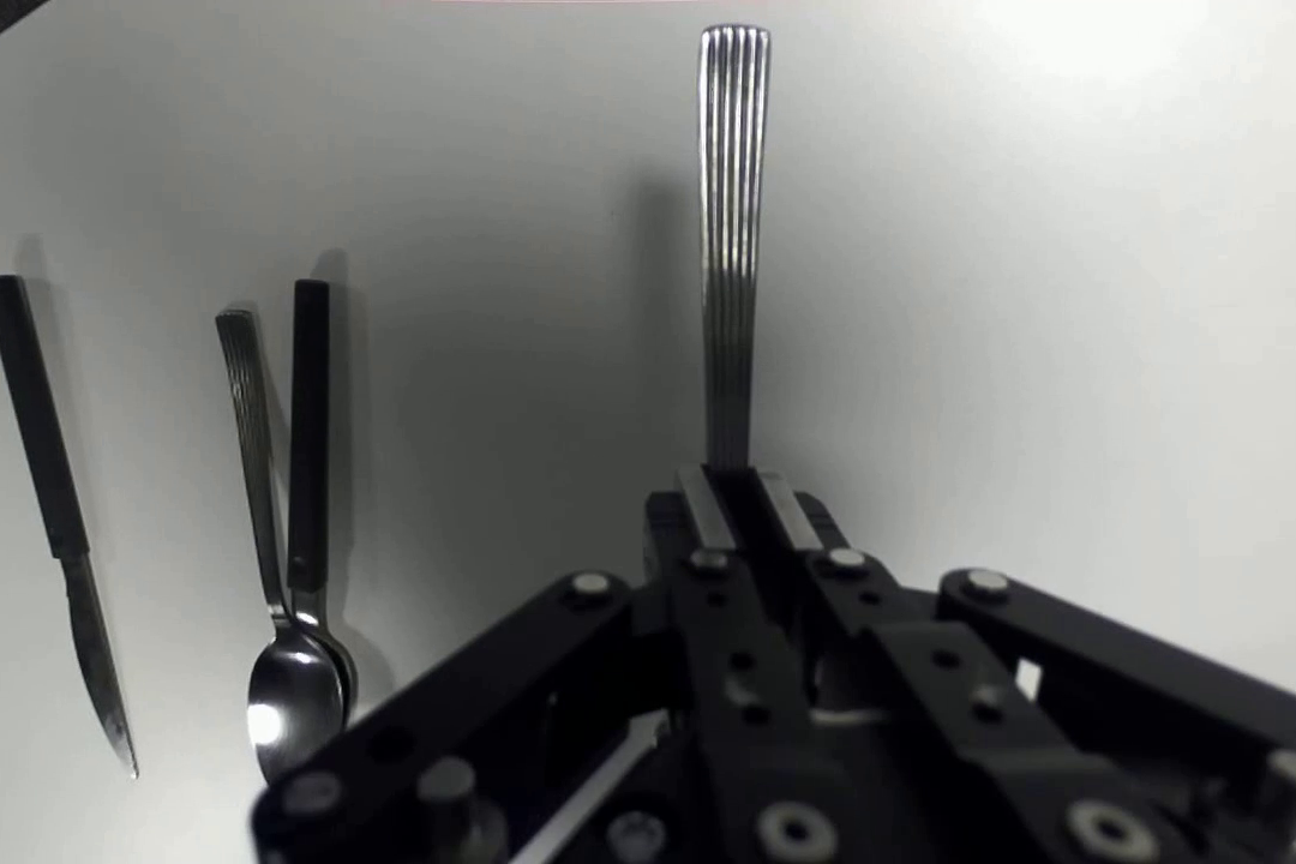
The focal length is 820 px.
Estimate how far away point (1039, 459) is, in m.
0.235
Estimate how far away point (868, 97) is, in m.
0.222
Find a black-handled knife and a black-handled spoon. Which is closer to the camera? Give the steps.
Black-handled knife: pixel (39, 420), depth: about 31.4 cm
Black-handled spoon: pixel (309, 433), depth: about 28.5 cm
Comparison: 28.5 < 31.4
Closer to the camera: black-handled spoon
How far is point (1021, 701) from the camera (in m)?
0.087
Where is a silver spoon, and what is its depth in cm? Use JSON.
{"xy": [295, 703], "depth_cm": 30.5}
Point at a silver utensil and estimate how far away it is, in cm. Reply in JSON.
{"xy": [731, 239], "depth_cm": 16.3}
